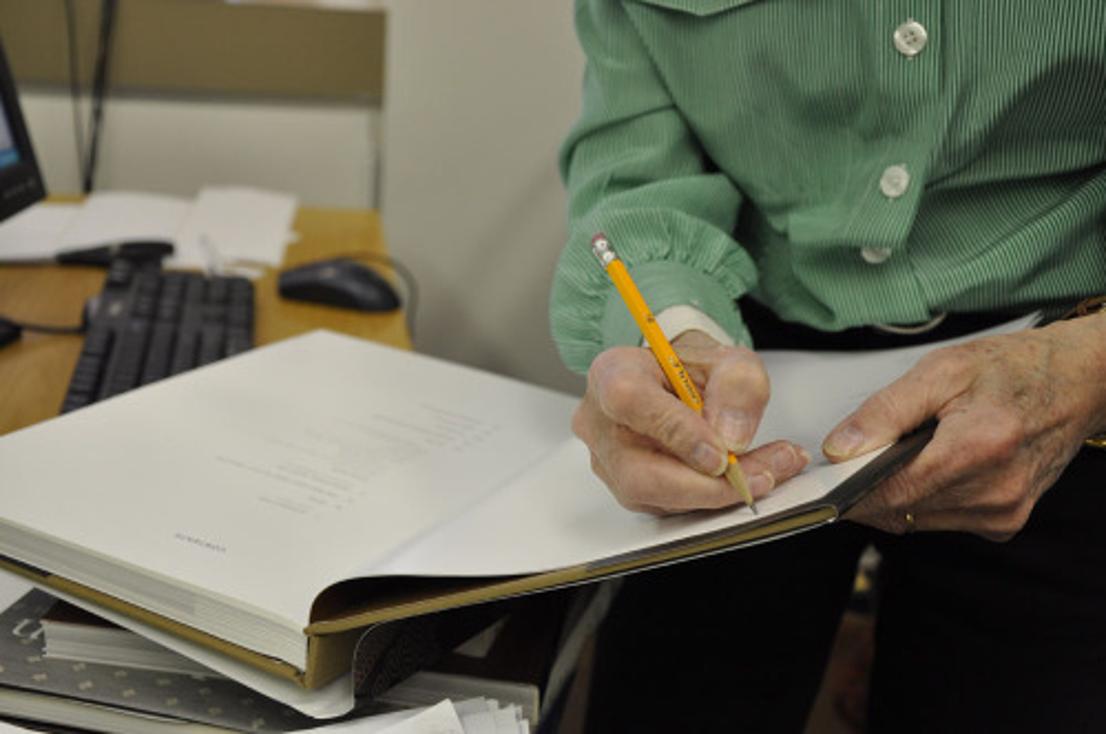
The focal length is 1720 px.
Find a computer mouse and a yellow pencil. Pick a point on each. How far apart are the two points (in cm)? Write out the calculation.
Computer mouse: at (339, 286), depth: about 167.1 cm
Yellow pencil: at (660, 345), depth: about 102.7 cm
Gap across the image: about 28.0 cm
Depth gap = 167.1 - 102.7 = 64.4 cm
Straight-line distance = sqrt(gap across the image^2 + depth gap^2) = sqrt(28.0^2 + 64.4^2) = 70.2 cm
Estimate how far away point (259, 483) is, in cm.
109.2
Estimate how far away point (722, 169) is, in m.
1.314
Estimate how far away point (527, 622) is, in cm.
108.3
